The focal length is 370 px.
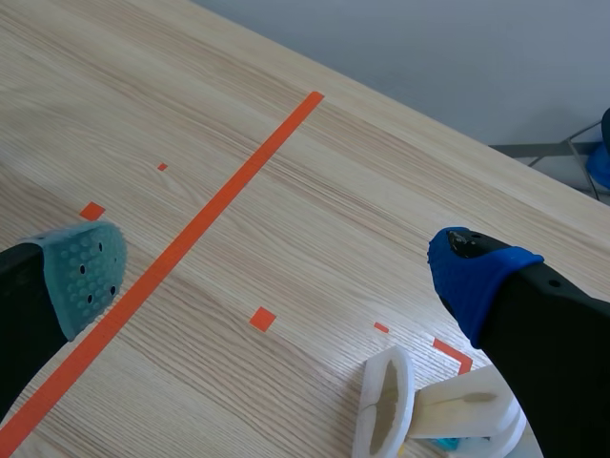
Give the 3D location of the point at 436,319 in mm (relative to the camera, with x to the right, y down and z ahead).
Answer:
(132, 97, 394)

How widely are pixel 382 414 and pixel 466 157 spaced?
381 mm

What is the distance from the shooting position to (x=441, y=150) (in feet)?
1.724

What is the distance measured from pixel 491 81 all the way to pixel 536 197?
0.882m

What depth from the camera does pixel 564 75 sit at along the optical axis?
122.8 centimetres

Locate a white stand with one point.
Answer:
[418,410]

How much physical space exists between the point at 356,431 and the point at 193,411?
0.463 ft

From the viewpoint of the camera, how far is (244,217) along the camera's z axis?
0.420 metres

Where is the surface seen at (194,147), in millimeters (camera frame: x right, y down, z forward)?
(-143, -98, 459)

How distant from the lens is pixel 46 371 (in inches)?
12.28

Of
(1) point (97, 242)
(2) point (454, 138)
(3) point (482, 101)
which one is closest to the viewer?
(1) point (97, 242)

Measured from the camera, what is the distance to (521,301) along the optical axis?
77 mm

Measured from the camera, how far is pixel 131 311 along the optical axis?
348 millimetres

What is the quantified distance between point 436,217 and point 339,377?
23.1 centimetres

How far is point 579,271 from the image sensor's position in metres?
0.455

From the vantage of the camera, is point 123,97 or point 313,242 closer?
point 313,242

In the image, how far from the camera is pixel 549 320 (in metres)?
0.070

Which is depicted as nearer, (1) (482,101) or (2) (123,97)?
(2) (123,97)
